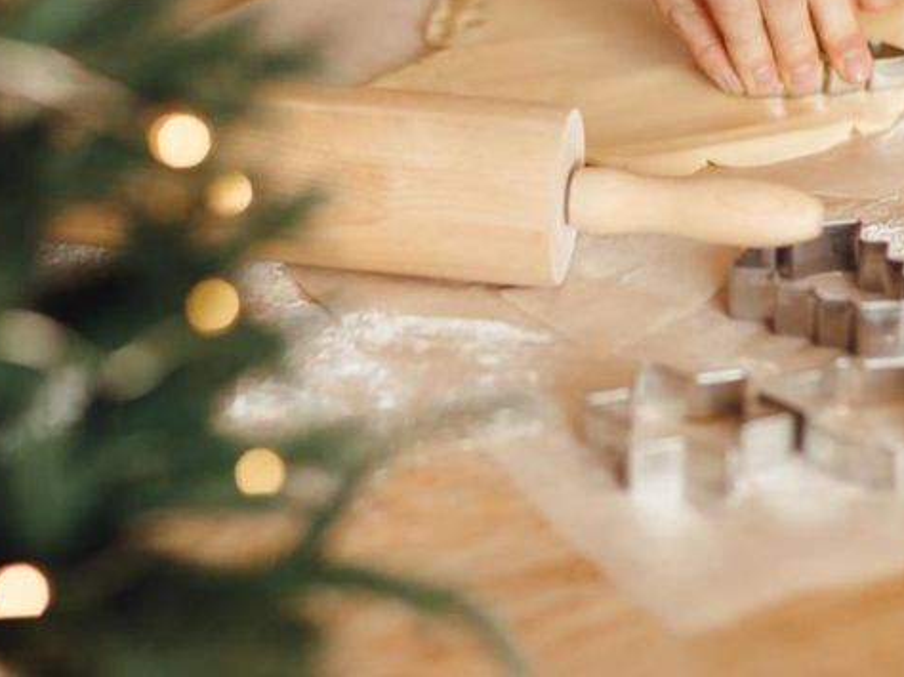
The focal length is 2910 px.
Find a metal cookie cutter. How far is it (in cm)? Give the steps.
Pixel: (687, 433)
Edge pixels: (582, 428), (796, 439)
Size in pixels = √((796 − 582)² + (439 − 428)²) = 214 px
True size ≈ 6.4 cm
Distance from the camera = focal length × true size ÷ size in pixels = 2910 × 6.4 ÷ 214 = 87.0 cm
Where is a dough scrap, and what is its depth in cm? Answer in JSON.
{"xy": [657, 82], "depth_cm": 112.0}
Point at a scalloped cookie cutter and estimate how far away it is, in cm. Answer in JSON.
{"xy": [828, 292], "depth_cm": 95.3}
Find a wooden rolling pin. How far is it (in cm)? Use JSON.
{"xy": [447, 185], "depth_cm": 93.8}
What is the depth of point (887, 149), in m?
1.073
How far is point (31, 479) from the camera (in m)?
0.703
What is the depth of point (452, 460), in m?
0.881
